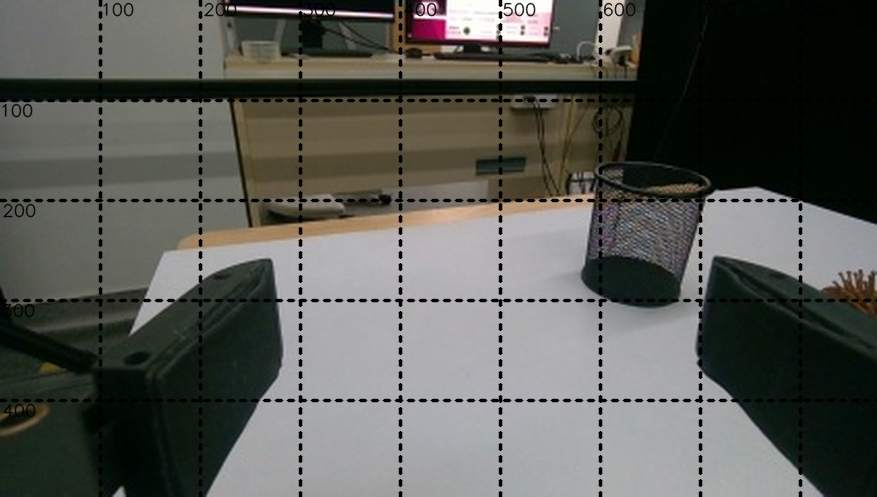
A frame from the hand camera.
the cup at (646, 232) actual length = 5in
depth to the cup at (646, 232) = 13in
